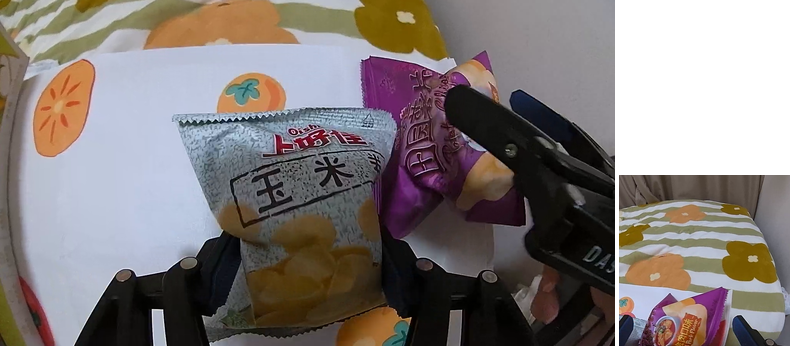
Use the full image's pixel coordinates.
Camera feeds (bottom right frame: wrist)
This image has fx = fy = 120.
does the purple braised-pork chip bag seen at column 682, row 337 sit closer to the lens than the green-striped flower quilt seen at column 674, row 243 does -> yes
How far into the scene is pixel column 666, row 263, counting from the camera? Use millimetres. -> The depth is 488 millimetres.
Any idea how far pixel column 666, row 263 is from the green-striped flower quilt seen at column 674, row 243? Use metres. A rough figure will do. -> It's about 0.13 metres.
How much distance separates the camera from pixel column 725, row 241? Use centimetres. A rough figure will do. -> The camera is 59 centimetres from pixel column 725, row 241.
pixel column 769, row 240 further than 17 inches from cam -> yes
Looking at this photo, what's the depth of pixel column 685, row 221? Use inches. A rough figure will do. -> Around 29 inches.
